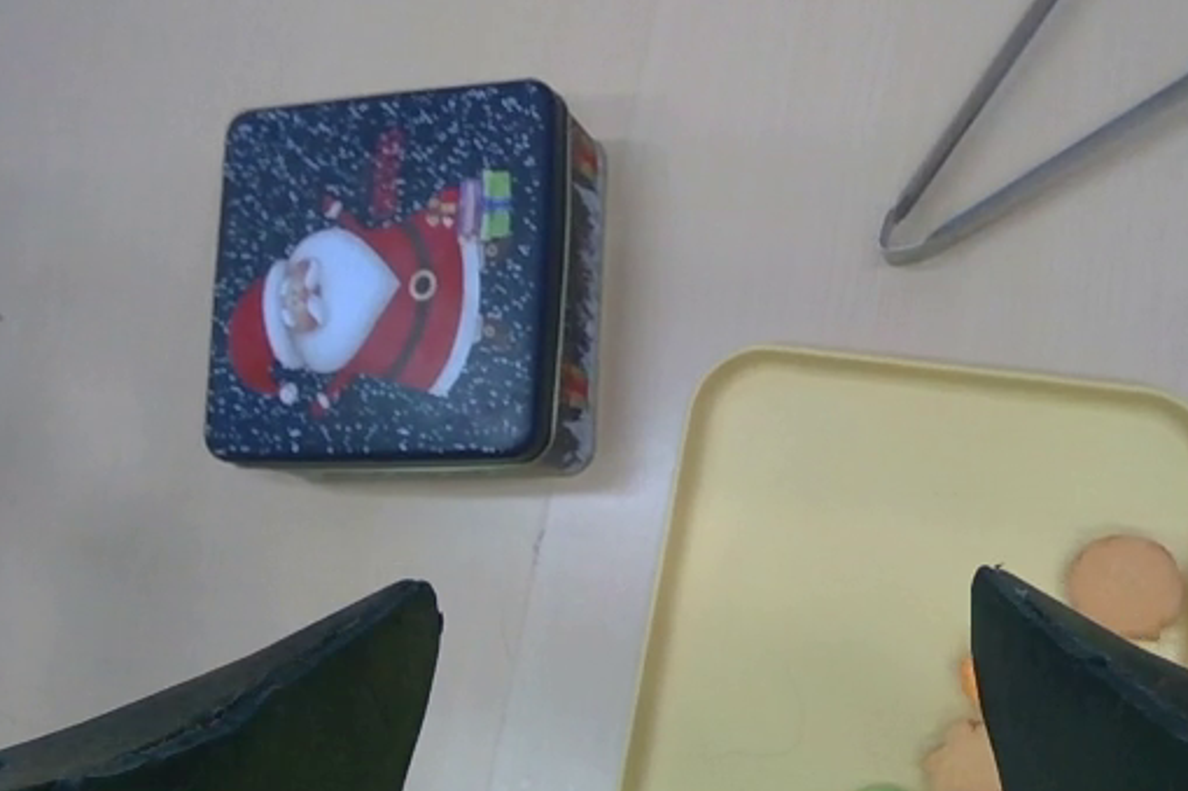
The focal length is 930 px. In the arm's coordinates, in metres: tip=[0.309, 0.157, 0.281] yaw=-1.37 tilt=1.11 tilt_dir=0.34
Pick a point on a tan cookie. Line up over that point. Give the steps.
Tan cookie: pixel (1126, 582)
Going straight down, the gripper lands at: (885, 647)
Error right in the image ≈ 0.095 m
Error up in the image ≈ 0.021 m
Image right, in the arm's axes = (cos(yaw), sin(yaw)) = (cos(-1.37), sin(-1.37)) = (0.199, -0.980)
Image up, in the arm's axes = (-sin(yaw), cos(yaw)) = (0.980, 0.199)
Move = error right × image right + error up × image up = 0.095 × (0.199, -0.980) + 0.021 × (0.980, 0.199) = (0.039, -0.089) m
New position = tip + move = (0.309, 0.157) + (0.039, -0.089) = (0.348, 0.068) m
Length of the move = √(0.039² + (-0.089)²) = 0.097 m
Lined up before moving (within 0.02 m)? 0.097 ≥ 0.02, so no
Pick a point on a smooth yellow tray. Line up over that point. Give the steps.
Smooth yellow tray: pixel (850, 488)
Going straight down, the gripper lands at: (885, 647)
Error right in the image ≈ -0.011 m
Error up in the image ≈ 0.068 m
Image right, in the arm's axes = (cos(yaw), sin(yaw)) = (cos(-1.37), sin(-1.37)) = (0.199, -0.980)
Image up, in the arm's axes = (-sin(yaw), cos(yaw)) = (0.980, 0.199)
Move = error right × image right + error up × image up = -0.011 × (0.199, -0.980) + 0.068 × (0.980, 0.199) = (0.064, 0.024) m
New position = tip + move = (0.309, 0.157) + (0.064, 0.024) = (0.373, 0.181) m
Length of the move = √(0.064² + 0.024²) = 0.068 m
Lined up before moving (within 0.02 m)? 0.068 ≥ 0.02, so no
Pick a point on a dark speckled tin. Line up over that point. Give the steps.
Dark speckled tin: pixel (409, 271)
Going straight down, the gripper lands at: (885, 647)
Error right in the image ≈ -0.188 m
Error up in the image ≈ 0.162 m
Image right, in the arm's axes = (cos(yaw), sin(yaw)) = (cos(-1.37), sin(-1.37)) = (0.199, -0.980)
Image up, in the arm's axes = (-sin(yaw), cos(yaw)) = (0.980, 0.199)
Move = error right × image right + error up × image up = -0.188 × (0.199, -0.980) + 0.162 × (0.980, 0.199) = (0.121, 0.216) m
New position = tip + move = (0.309, 0.157) + (0.121, 0.216) = (0.430, 0.373) m
Length of the move = √(0.121² + 0.216²) = 0.248 m
Lined up before moving (within 0.02 m)? 0.248 ≥ 0.02, so no
